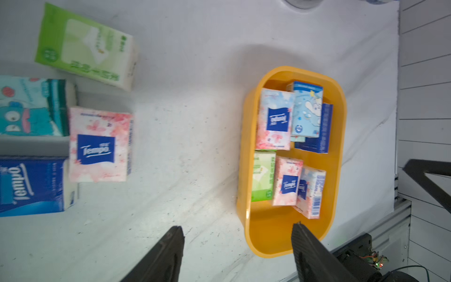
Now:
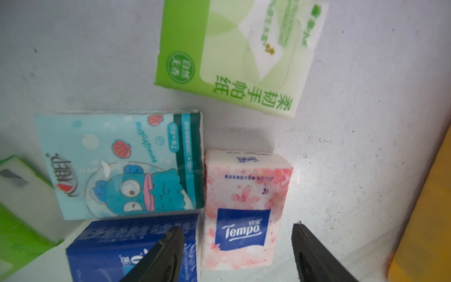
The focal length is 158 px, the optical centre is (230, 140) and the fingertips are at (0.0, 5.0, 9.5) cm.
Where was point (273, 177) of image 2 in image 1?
[114, 117]
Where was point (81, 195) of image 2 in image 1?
out of view
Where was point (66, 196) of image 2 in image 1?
out of view
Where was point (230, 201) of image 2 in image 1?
[85, 130]
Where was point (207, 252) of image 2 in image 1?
[71, 166]
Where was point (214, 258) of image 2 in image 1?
[77, 170]
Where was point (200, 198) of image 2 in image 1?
[66, 129]
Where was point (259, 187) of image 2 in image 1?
[105, 122]
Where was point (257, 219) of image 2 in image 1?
[106, 142]
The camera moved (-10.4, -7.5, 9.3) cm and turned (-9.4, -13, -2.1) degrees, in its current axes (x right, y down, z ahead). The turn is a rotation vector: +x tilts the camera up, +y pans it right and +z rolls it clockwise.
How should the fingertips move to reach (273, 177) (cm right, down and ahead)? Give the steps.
In image 1: (114, 117)
Lens distortion: small
Corrected for the turn = (114, 117) rotated by (9.4, 13, 2.1) degrees = (160, 91)
Disparity in x = 160 - 273 = -113 px
Pixels from centre = 160 - 230 = -70 px
Depth = (focal length * move right - pixels from centre * move ahead) / disparity = (158 * (-10.4) - (-70) * 9.3) / (-113) = (-1643.2 - (-651)) / (-113) = -992.2 / (-113) = 8.8 cm
Right of the camera ~ 2.4 cm
Down from the camera ~ 1.9 cm
From the fingertips = (right, down, depth) - fingertips = (2.4, 1.9, 8.8) - (0.0, 5.0, 9.5) = (2.4, -3.1, -0.7) cm
Between the fingers? no
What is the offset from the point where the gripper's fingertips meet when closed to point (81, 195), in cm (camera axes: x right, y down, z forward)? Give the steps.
In image 1: out of view, so can't triangulate
Depth ~ 7.9 cm
Right of the camera ~ -7.5 cm
Down from the camera ~ 2.6 cm
From the fingertips = (right, down, depth) - fingertips = (-7.5, 2.6, 7.9) - (0.0, 5.0, 9.5) = (-7.5, -2.4, -1.6) cm
Between the fingers? no
